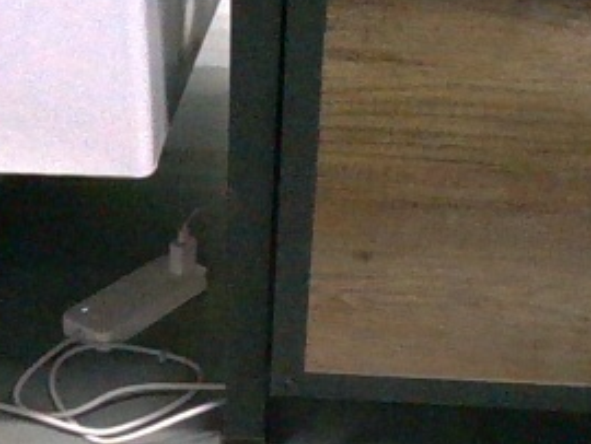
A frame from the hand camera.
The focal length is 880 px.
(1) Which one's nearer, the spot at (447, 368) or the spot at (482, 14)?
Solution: spot at (482, 14)
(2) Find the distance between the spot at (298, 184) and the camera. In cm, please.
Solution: 74.2
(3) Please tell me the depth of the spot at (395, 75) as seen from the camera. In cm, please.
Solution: 70.9
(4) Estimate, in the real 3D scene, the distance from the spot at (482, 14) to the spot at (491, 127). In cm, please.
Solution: 9.0
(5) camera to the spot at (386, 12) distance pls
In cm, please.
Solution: 69.1
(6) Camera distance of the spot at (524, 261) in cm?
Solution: 77.4
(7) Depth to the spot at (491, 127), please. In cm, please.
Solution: 72.5
